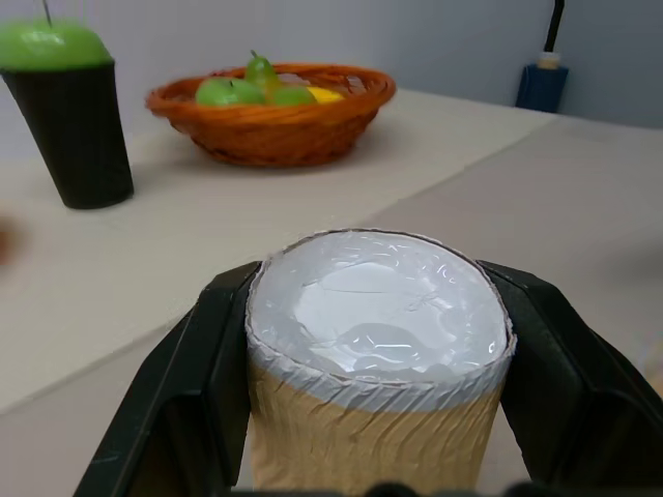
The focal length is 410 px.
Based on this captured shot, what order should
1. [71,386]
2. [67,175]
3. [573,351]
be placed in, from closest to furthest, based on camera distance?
1. [573,351]
2. [71,386]
3. [67,175]

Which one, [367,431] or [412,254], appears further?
[412,254]

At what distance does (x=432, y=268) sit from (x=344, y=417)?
3.8cm

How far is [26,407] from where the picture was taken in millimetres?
186

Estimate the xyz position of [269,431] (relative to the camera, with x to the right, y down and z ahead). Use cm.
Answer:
(-1.1, 3.3, 7.5)

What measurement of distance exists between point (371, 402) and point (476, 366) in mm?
19

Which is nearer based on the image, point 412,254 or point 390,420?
point 390,420

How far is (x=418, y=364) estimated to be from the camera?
0.07 metres

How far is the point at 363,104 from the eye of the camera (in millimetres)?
407

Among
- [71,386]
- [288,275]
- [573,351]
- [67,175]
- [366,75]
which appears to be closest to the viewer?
[573,351]

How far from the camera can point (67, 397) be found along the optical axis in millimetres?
191

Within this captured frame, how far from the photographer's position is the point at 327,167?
0.43 m

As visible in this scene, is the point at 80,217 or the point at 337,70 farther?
the point at 337,70

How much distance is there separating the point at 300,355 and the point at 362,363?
1.0 cm

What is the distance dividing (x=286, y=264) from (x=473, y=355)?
42mm

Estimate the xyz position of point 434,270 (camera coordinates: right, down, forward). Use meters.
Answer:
(0.022, 0.004, 0.088)

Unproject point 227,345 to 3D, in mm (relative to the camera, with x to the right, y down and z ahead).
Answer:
(-17, 15, 66)

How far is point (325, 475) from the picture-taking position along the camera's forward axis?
7.0 cm

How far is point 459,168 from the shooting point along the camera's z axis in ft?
1.46

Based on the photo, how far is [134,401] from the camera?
0.06 meters

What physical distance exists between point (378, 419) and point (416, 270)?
0.115 feet

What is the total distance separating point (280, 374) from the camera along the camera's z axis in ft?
0.22

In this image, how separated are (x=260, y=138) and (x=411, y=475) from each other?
372mm
